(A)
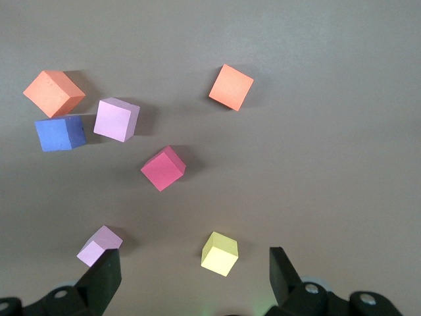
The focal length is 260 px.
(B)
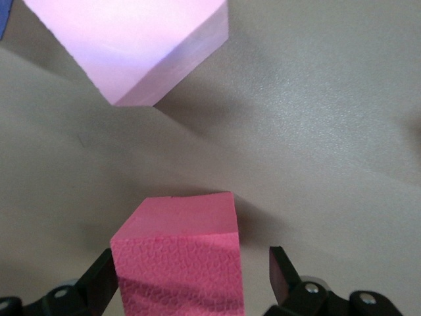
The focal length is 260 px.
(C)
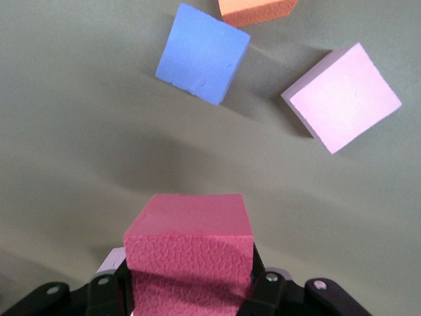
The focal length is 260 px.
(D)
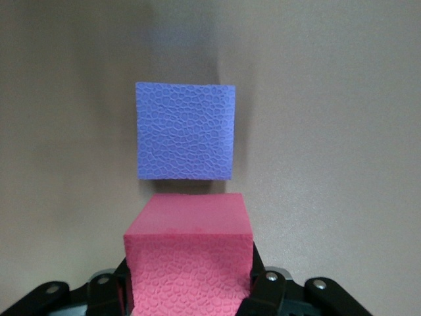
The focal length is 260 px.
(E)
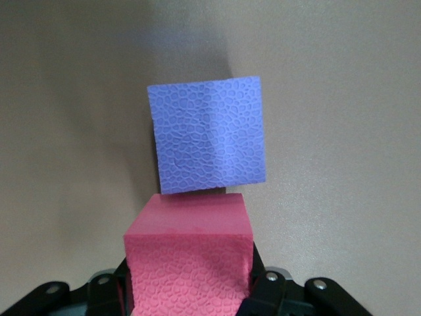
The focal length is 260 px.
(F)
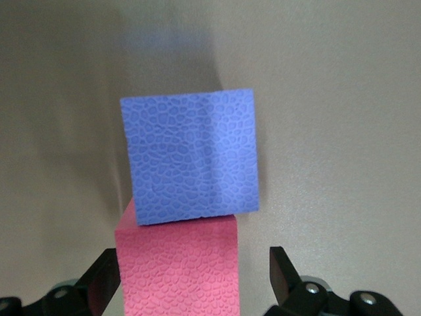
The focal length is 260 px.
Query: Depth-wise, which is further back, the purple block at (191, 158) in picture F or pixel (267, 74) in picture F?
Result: Pixel (267, 74) in picture F, it's more distant.
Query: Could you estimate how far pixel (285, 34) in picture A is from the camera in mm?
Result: Estimated at 471 mm.
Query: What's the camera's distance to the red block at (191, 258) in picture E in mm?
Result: It's about 114 mm away.
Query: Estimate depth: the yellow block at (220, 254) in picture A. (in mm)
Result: Somewhere near 558 mm.
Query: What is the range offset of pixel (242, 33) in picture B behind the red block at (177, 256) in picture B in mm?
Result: Estimated 37 mm.
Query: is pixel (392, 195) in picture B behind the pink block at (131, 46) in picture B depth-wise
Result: yes
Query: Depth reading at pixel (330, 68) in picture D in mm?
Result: Roughly 204 mm from the viewpoint.
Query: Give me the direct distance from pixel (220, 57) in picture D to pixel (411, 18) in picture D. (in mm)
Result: About 149 mm apart.
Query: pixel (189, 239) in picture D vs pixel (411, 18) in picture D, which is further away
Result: My answer is pixel (411, 18) in picture D.
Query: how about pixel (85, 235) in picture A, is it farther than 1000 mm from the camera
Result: no
